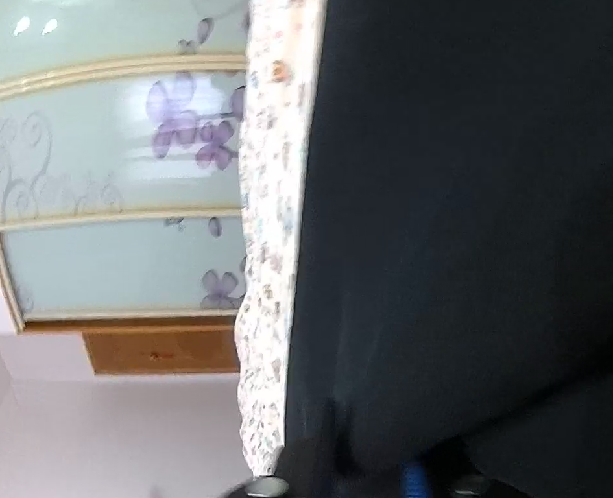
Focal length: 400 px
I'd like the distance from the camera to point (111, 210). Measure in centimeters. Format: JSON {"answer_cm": 216.3}
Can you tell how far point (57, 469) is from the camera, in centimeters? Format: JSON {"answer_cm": 240.0}
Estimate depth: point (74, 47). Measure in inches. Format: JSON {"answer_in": 66.4}
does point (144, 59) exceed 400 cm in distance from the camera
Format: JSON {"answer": false}
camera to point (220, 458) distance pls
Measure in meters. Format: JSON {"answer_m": 2.748}
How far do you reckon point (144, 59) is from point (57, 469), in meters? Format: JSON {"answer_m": 2.955}
